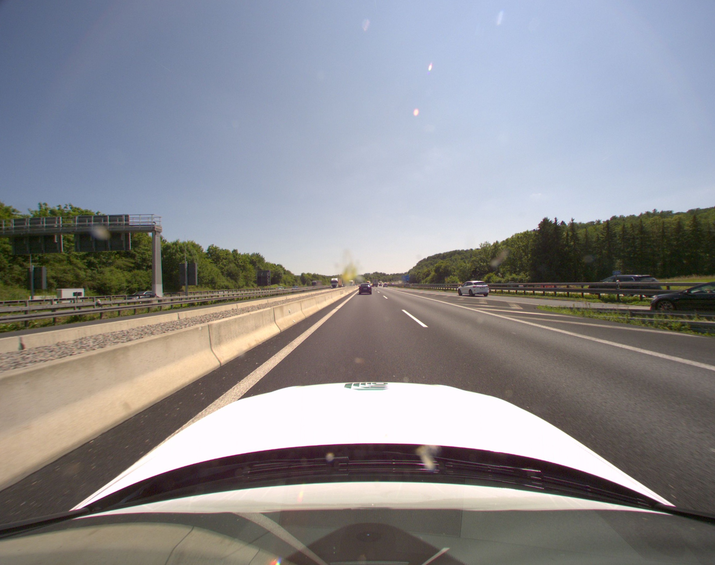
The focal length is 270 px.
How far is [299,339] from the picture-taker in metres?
7.34

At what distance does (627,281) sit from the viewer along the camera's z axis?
65.6 feet

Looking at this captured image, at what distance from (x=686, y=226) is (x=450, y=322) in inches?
3429

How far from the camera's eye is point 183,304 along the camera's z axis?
92.9 ft

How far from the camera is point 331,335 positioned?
788 cm

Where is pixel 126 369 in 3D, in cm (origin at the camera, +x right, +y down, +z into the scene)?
(-289, 107, 327)

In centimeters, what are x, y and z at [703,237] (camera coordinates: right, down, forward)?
(7510, -935, 5891)

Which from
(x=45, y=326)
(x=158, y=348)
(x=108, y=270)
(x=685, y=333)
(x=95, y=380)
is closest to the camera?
(x=95, y=380)

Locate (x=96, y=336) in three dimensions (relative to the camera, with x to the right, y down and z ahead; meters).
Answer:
(-5.09, 1.04, 5.11)

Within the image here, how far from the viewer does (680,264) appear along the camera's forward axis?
59126 mm

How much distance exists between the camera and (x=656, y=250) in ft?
202

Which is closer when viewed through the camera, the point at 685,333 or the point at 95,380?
the point at 95,380

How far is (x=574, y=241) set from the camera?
236ft

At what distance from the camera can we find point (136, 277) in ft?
148

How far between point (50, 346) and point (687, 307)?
18879mm

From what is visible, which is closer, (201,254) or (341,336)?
(341,336)

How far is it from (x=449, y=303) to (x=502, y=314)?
6.69 metres

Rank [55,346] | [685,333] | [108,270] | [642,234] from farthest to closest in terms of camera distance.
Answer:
[642,234] → [108,270] → [685,333] → [55,346]

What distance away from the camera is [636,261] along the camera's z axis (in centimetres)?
6225

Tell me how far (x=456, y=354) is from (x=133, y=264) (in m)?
59.2

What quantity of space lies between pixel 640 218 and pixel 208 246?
113m

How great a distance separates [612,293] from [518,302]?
632cm

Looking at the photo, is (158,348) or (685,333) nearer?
(158,348)
